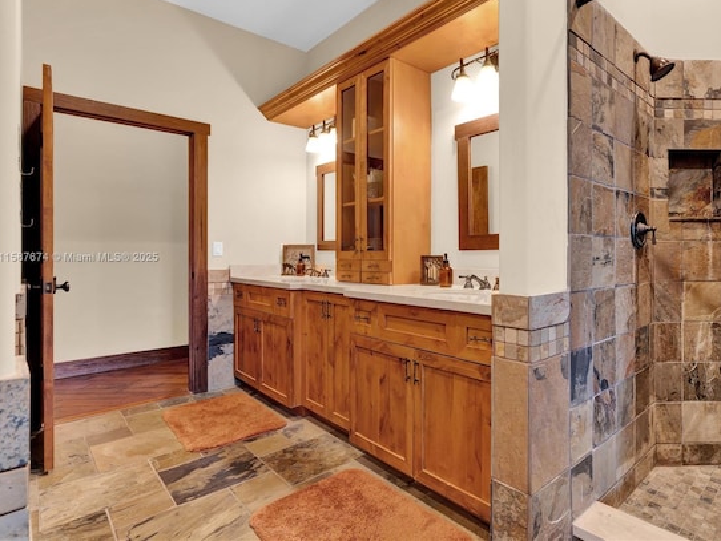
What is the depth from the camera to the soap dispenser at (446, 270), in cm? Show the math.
Edges: (445, 253), (445, 287)
True size across the line of sight ≈ 21.2 cm
Size in the image = 287 − 253 = 34 px
Focal length ≈ 410 px
Depth = focal length × true size / size in the image = 410 × 21.2 / 34 = 255.6 cm
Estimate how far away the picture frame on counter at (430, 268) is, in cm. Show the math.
Edges: (431, 254), (431, 285)
True size across the line of sight ≈ 19.9 cm
Size in the image = 285 − 254 = 31 px
Depth = focal length × true size / size in the image = 410 × 19.9 / 31 = 263.2 cm
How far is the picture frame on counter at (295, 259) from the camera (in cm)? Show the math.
Edges: (281, 259), (315, 259)
True size across the line of sight ≈ 31.4 cm
Size in the image = 315 − 281 = 34 px
Depth = focal length × true size / size in the image = 410 × 31.4 / 34 = 378.6 cm
